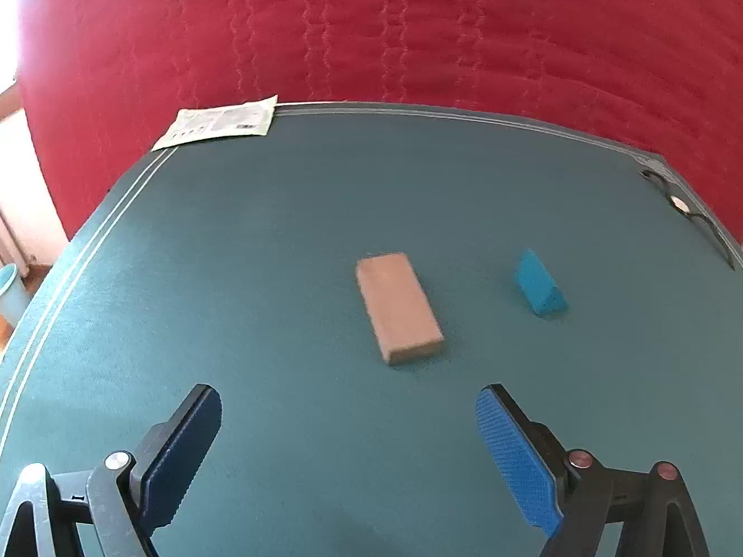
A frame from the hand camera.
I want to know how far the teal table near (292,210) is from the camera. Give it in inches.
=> 9.7 inches.
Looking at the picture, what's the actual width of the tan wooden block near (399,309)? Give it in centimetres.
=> 3.1 centimetres.
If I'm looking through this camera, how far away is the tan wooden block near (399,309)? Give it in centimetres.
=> 16.6 centimetres.
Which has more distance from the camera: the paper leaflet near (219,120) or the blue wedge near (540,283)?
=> The paper leaflet.
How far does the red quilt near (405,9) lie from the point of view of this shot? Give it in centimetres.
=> 32.4 centimetres.
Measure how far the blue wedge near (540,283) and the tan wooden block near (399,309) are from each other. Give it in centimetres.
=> 8.2 centimetres.
